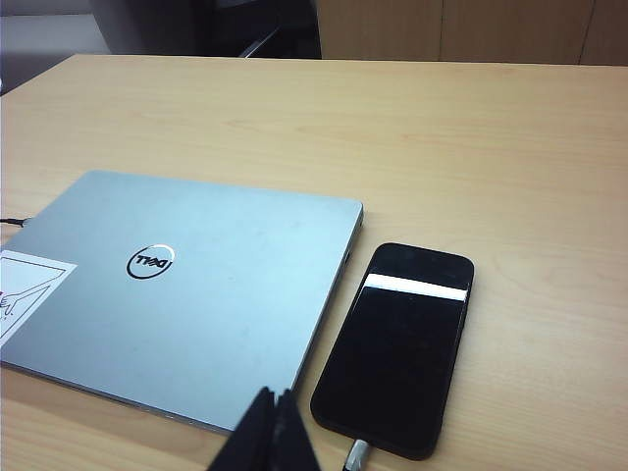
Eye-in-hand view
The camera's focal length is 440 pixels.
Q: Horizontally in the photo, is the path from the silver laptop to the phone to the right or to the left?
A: right
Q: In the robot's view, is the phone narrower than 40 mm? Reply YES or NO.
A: NO
